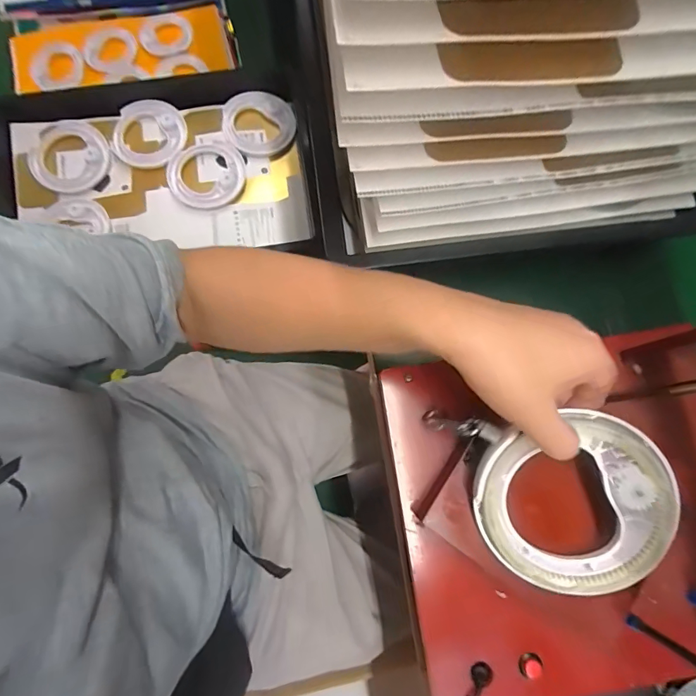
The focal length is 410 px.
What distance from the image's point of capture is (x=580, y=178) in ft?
1.058

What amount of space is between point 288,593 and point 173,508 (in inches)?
8.76

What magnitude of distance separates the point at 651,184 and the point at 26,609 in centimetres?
53.5

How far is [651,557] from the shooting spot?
0.927ft

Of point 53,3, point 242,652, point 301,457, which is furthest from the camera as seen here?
point 53,3

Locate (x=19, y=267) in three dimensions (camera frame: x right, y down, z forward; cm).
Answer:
(-17.3, -4.2, 21.3)

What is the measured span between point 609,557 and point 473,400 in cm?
14.6

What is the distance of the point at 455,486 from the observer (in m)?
0.320

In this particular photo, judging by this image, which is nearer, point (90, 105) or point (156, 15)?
point (90, 105)

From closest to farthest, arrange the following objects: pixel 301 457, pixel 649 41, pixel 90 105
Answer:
pixel 649 41, pixel 301 457, pixel 90 105

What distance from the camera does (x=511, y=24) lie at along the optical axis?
0.204 meters

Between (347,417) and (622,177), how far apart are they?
1.346 feet

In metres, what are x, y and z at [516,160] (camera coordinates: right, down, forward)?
(0.123, -0.137, 0.296)

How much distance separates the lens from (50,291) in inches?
8.73

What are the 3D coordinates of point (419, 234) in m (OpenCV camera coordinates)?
(0.065, -0.102, 0.366)

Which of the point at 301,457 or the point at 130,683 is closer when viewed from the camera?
the point at 130,683

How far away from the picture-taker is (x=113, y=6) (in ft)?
3.413

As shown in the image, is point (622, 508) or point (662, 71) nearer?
point (662, 71)

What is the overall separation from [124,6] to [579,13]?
129.5 centimetres

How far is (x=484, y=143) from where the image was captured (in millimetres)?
277

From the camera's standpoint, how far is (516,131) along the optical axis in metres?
0.270

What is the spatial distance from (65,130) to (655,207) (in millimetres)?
895

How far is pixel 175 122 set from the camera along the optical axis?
28.62 inches
